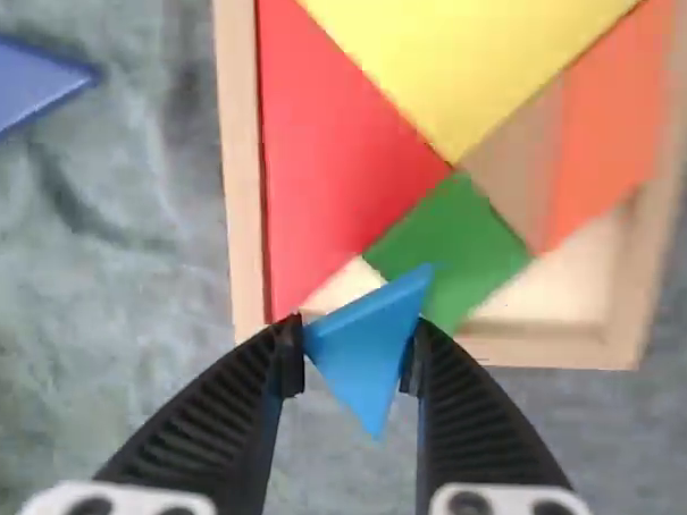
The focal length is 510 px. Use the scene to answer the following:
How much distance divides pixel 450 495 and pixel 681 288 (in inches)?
4.61

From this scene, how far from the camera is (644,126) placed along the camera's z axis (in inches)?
5.01

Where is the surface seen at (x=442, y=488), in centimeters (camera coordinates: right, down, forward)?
(1.5, 3.5, 7.8)

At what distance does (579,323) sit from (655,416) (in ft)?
0.151

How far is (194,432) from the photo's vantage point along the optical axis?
0.088 metres

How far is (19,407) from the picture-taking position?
0.180 m

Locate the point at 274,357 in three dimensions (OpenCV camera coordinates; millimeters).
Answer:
(-15, 21, 109)

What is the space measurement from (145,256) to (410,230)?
8.1 centimetres

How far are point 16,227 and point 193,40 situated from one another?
3.11 inches

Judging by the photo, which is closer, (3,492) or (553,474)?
(553,474)

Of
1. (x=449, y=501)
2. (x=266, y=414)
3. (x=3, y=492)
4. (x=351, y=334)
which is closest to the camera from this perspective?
(x=449, y=501)

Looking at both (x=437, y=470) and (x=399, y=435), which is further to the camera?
(x=399, y=435)

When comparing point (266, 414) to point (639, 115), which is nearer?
point (266, 414)

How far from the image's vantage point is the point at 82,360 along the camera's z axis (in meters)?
0.172

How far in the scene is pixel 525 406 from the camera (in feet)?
0.551

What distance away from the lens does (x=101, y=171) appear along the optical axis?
150mm

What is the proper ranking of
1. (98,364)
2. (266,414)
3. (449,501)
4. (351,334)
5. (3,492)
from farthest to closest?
(3,492), (98,364), (351,334), (266,414), (449,501)

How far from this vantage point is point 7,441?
186 millimetres

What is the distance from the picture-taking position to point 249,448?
8.6 centimetres

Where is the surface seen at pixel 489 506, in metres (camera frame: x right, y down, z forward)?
(0.021, 0.036, 0.074)

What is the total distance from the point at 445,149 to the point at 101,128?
9.6 cm

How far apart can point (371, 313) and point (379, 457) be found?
0.084m

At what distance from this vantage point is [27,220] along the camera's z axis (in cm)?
15.6
